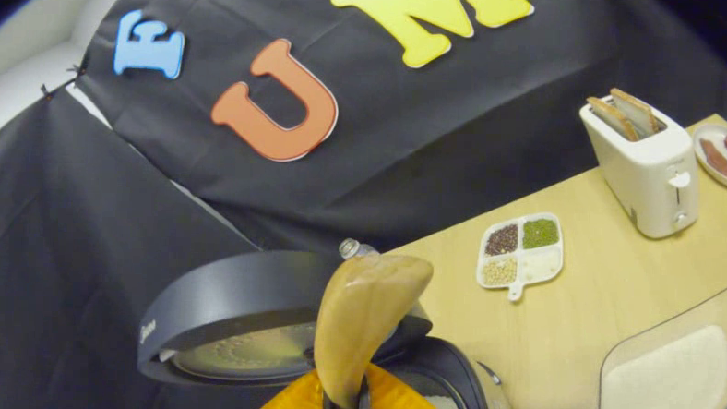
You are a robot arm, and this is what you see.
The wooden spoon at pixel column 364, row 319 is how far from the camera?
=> 3.4 inches.
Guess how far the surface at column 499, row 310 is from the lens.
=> 16.5 inches.
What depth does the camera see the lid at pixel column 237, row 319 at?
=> 4.5 inches.
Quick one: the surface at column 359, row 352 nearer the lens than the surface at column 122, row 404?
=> Yes.
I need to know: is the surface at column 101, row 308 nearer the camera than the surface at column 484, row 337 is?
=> No.
